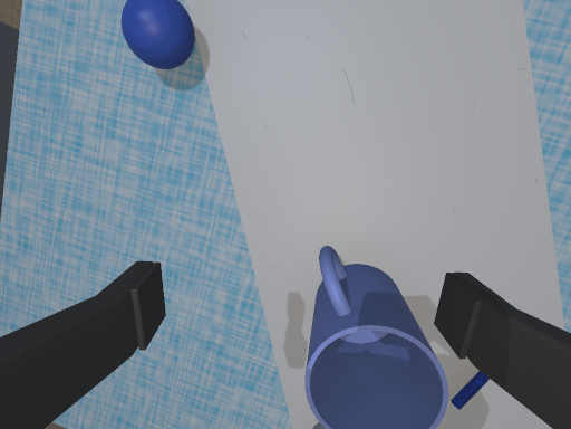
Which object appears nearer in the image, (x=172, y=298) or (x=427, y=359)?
(x=427, y=359)

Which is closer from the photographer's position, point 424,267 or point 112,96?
point 424,267

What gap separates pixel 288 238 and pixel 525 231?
20.6 centimetres

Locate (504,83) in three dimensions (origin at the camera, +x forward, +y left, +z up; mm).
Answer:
(236, -177, 106)

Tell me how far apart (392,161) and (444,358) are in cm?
19.2

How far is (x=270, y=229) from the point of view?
0.285 meters

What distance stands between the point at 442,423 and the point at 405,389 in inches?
5.20

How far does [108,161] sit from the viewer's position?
303mm

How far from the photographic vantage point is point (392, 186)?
0.858ft

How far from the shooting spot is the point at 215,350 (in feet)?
1.035

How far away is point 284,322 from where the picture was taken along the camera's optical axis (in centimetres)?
29.7

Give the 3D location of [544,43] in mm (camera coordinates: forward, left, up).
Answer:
(229, -203, 134)

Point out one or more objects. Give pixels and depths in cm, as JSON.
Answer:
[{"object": "mug", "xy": [369, 361], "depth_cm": 25.5}, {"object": "ball", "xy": [158, 31], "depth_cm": 22.3}, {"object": "bolt", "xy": [470, 390], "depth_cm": 26.6}]

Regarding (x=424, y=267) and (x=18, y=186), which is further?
(x=18, y=186)

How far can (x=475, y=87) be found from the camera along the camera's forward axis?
0.787ft

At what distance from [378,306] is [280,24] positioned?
245 mm

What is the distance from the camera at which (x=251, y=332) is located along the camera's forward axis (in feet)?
1.003

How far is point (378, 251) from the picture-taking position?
0.272 metres
